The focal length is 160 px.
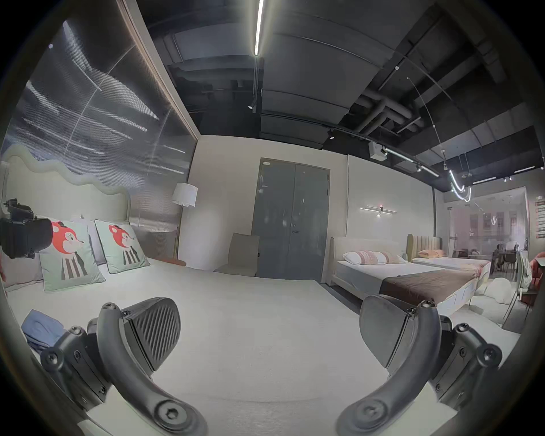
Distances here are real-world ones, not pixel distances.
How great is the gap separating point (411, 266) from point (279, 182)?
2.985 meters

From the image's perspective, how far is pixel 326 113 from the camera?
211.8cm

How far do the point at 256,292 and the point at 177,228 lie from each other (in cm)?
234.8

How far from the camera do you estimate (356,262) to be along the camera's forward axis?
2447mm

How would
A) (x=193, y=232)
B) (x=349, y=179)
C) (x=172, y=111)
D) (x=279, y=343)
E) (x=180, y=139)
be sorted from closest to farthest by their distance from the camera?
(x=279, y=343) < (x=172, y=111) < (x=180, y=139) < (x=193, y=232) < (x=349, y=179)

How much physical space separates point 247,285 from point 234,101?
3.819 metres

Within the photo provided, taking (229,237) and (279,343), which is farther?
(229,237)

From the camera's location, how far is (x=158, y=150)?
177.5 centimetres

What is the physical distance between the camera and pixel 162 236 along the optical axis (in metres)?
2.137

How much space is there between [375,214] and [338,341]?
3481 mm

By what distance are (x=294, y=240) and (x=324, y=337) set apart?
252.5 cm

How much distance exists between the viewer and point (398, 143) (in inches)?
127.17

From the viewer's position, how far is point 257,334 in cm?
51.7

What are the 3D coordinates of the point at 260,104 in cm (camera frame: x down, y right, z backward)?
(-178.0, -18.2, -214.3)

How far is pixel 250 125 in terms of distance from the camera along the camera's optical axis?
3.114 m

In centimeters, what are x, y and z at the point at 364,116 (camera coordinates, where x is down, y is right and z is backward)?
(-222.4, 201.4, -274.9)

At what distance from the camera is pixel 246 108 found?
3.144 metres

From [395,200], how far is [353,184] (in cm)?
136.2

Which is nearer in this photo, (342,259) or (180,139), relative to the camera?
(180,139)

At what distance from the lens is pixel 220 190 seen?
2933 millimetres

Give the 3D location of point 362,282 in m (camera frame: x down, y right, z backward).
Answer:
(0.873, 1.220, -1.873)

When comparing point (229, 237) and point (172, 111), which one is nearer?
point (172, 111)

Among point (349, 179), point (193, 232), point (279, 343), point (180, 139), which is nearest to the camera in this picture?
point (279, 343)
